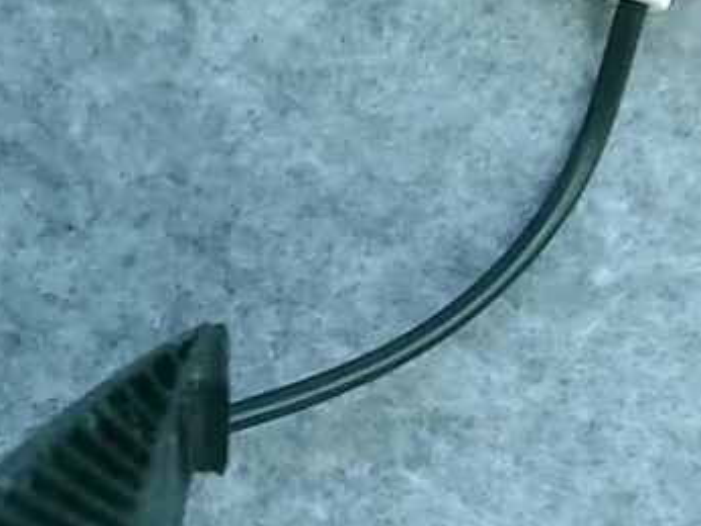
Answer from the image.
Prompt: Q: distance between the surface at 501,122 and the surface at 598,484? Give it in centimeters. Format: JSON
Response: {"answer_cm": 6.6}

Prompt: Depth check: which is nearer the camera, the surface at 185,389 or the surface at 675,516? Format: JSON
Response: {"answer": "surface at 185,389"}

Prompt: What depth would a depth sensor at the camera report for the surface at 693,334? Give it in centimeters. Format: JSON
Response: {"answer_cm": 17.0}

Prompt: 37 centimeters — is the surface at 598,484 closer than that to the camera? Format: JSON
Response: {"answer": true}

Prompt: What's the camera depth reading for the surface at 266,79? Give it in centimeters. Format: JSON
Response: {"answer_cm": 16.6}

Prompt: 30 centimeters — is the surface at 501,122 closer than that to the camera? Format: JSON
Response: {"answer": true}

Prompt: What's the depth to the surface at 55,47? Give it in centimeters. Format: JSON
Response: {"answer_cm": 16.2}

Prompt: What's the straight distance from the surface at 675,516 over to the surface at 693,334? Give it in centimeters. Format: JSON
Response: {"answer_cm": 3.2}

